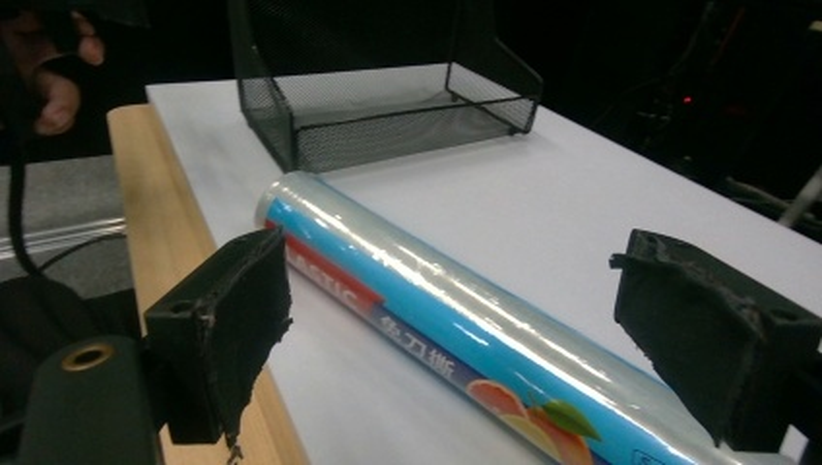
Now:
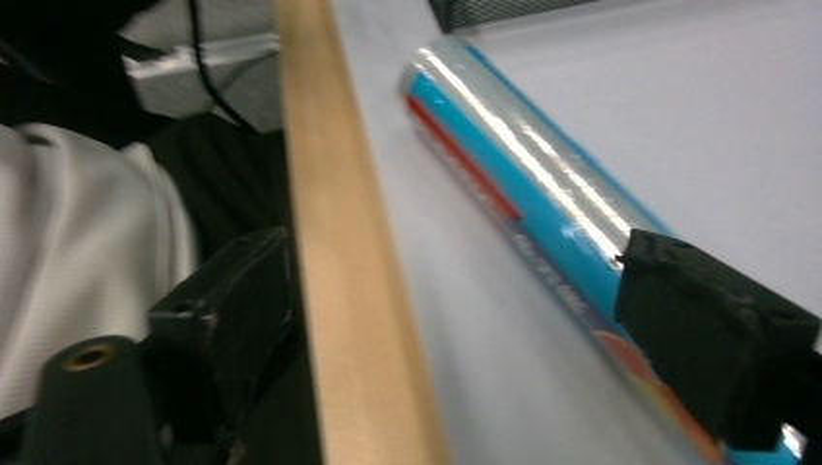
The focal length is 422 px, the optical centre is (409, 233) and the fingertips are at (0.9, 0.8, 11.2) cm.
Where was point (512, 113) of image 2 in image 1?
[369, 226]
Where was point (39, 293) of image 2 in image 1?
out of view
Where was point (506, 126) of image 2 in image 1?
[363, 235]
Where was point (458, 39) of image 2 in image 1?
[308, 175]
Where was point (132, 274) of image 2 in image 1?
out of view
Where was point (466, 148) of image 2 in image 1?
[326, 255]
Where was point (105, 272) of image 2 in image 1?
out of view
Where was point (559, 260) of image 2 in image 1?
[424, 330]
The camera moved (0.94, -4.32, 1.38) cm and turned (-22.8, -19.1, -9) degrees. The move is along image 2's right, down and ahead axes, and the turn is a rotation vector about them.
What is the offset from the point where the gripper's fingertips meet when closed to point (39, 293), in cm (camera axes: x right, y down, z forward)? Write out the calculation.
Same point in image 1: out of view, so can't triangulate
Depth ≈ 21.0 cm
Right of the camera ≈ -18.6 cm
Down from the camera ≈ 3.0 cm
From the fingertips = (right, down, depth) - fingertips = (-18.6, 3.0, 21.0) - (0.9, 0.8, 11.2) = (-19.5, 2.2, 9.8) cm
Between the fingers? no
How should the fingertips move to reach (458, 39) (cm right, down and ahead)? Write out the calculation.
Same point in image 1: (308, 175)
Lens distortion: small
Without the rotation = (308, 175) rotated by (22.8, 19.1, 9) degrees = (474, -21)
Disparity in y = -21 - 39 = -60 px
Pixels from centre = -21 - 233 = -254 px
Depth = (focal length · move down - pixels from centre · move ahead) / disparity = (422 · (-4.32) - (-254) · 1.38) / (-60) = (-1823.04 - (-350.52)) / (-60) = -1472.52 / (-60) = 24.5 cm
Right of the camera = (x - centre x) · depth / focal length = (458 - 409) · 24.5 / 422 = 2.8 cm
Down from the camera = (y - centre y) · depth / focal length = (39 - 233) · 24.5 / 422 = -11.3 cm
From the fingertips = (right, down, depth) - fingertips = (2.8, -11.3, 24.5) - (0.9, 0.8, 11.2) = (1.9, -12.1, 13.3) cm
Between the fingers? no
